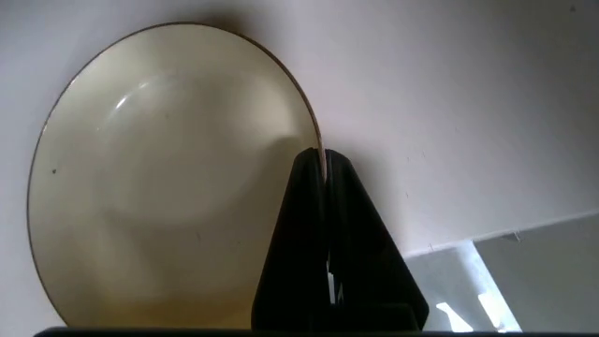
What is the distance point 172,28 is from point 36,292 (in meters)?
0.157

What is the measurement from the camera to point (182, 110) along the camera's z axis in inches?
6.42

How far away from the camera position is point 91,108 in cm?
16.3

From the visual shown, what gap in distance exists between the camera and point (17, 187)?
17.1 cm

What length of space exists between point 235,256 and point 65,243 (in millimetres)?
86

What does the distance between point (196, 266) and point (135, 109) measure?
0.298 ft

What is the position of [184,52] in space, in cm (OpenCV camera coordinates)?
(-5.7, -5.7, 15.3)

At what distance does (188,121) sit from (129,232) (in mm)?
67

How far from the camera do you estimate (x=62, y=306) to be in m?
0.139

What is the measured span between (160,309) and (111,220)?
0.054m

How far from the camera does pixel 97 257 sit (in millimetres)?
156

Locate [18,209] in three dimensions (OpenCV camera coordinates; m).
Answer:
(-0.158, 0.023, 0.170)

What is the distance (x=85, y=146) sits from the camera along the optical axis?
16.4 cm

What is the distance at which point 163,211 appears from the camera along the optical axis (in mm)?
162

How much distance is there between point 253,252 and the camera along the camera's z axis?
0.495 ft

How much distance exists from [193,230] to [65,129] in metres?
0.086

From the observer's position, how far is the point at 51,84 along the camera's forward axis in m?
0.173

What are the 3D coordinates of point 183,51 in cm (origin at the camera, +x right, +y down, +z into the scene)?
(-5.7, -5.8, 15.2)
